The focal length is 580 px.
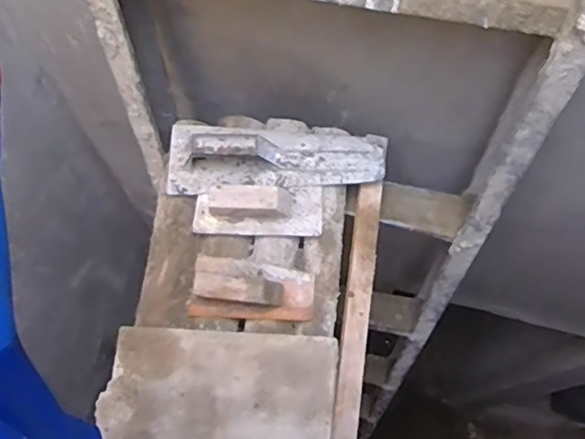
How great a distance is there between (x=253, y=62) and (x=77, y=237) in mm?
648

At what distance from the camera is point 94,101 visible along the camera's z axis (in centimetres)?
114.4

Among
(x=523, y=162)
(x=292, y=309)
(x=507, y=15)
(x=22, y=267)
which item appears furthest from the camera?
(x=22, y=267)

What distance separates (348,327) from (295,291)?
0.293ft

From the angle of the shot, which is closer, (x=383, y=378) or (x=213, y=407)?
(x=213, y=407)

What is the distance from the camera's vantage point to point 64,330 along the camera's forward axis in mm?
1291

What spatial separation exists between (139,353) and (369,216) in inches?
14.15

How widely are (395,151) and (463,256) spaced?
195 millimetres

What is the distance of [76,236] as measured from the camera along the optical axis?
125.8 centimetres

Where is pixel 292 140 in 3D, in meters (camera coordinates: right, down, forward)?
(-0.001, -0.112, 0.822)

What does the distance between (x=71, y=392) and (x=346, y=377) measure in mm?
825

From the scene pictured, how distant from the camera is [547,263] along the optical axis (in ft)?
4.229

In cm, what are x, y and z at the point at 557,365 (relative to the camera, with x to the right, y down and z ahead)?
(95.1, 52.5, 208.2)

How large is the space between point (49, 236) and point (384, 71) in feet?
2.404

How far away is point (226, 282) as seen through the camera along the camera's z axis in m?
0.738

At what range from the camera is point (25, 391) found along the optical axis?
295 millimetres

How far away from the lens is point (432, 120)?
85.4 cm

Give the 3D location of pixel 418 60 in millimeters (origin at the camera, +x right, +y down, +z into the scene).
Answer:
(167, -212, 773)

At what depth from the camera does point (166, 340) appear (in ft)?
2.465

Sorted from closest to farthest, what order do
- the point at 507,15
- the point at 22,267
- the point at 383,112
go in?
1. the point at 507,15
2. the point at 383,112
3. the point at 22,267

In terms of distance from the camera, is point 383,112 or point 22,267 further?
point 22,267

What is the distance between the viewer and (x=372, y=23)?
729 mm

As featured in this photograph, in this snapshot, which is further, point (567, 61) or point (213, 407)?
point (213, 407)
